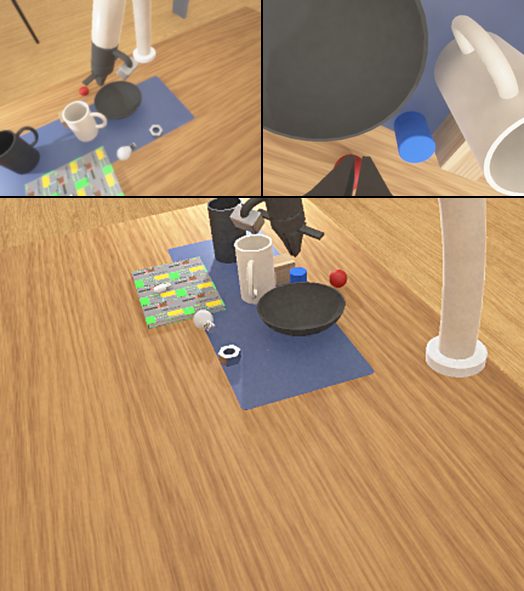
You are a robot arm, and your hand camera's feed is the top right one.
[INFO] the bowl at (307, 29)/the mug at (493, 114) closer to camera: The mug
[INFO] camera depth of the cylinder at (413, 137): 9 inches
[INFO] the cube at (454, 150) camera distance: 9 inches
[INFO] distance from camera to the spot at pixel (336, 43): 8 inches
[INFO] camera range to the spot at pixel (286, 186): 11 inches
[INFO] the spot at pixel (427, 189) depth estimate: 13 inches
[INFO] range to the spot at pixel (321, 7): 7 inches
